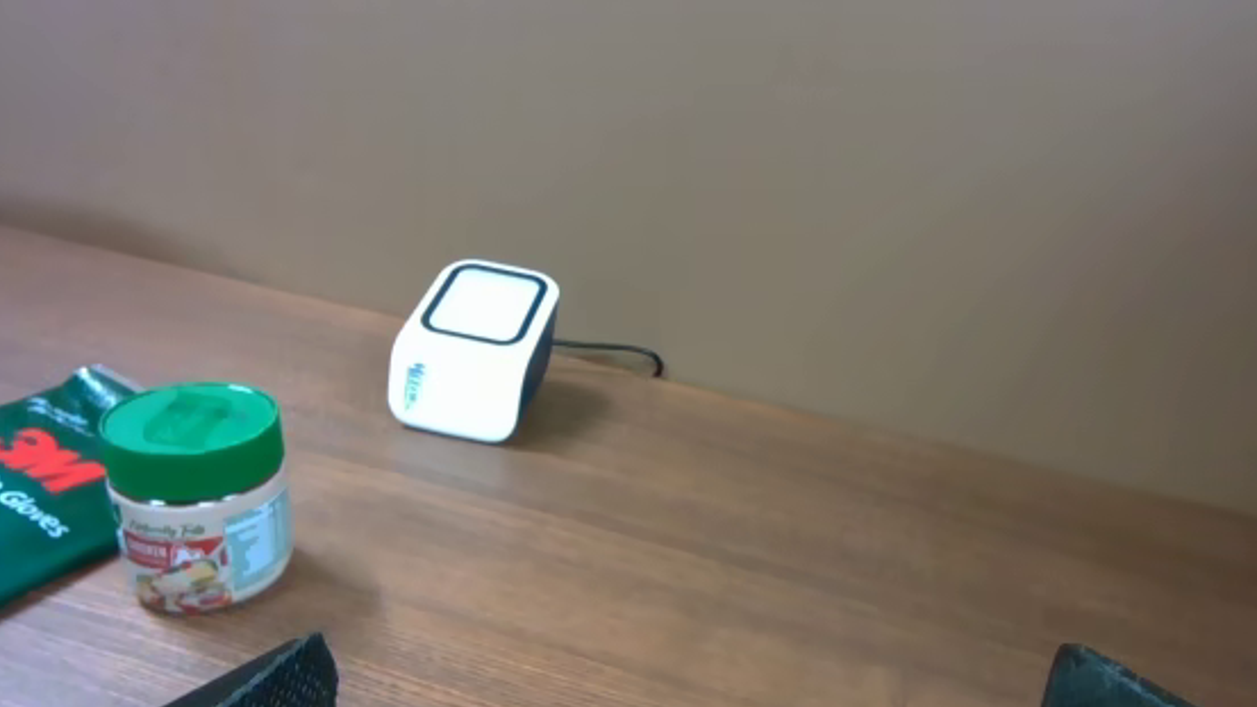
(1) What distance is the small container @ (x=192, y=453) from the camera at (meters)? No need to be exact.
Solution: Looks like 0.29 m.
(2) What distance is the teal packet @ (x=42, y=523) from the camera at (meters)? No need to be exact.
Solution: Looks like 0.33 m.
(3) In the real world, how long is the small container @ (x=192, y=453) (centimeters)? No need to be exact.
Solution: Around 10 cm, longest side.
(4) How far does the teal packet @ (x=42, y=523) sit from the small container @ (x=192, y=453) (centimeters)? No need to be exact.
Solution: Roughly 11 cm.
